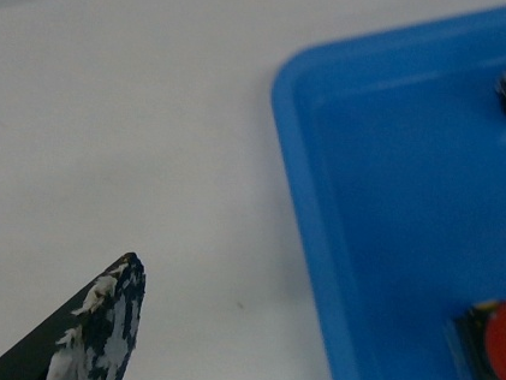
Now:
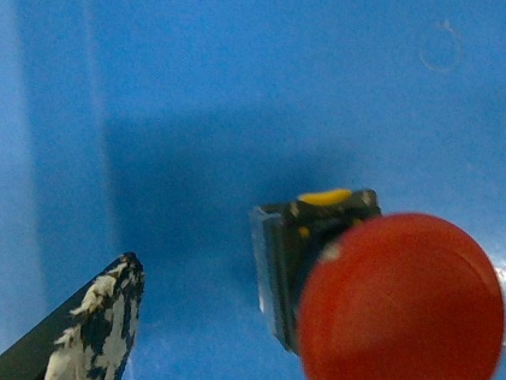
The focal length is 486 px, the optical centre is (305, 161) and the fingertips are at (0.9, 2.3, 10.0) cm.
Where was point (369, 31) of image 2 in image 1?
[489, 213]
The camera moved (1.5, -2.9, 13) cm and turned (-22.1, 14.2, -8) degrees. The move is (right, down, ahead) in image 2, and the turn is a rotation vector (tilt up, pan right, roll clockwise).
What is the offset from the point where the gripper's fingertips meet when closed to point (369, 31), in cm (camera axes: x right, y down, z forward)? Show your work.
In image 1: (489, 213)
Lens distortion: small
With the camera's turn undone = (489, 213) rotated by (22.1, -14.2, 8) degrees = (367, 40)
Parallax in y = 40 - 31 = 9 px, too small to triangulate
Depth by eye ≈ 16.0 cm
Right of the camera = (x - centre x) * depth / focal length = (369 - 305) * 16.0 / 486 = 2.1 cm
Down from the camera = (y - centre y) * depth / focal length = (31 - 161) * 16.0 / 486 = -4.3 cm
Offset = (right, down, depth) - fingertips = (2.1, -4.3, 16.0) - (0.9, 2.3, 10.0) = (1.2, -6.6, 6.0) cm
If I closed now, would that point be between the fingertips? no
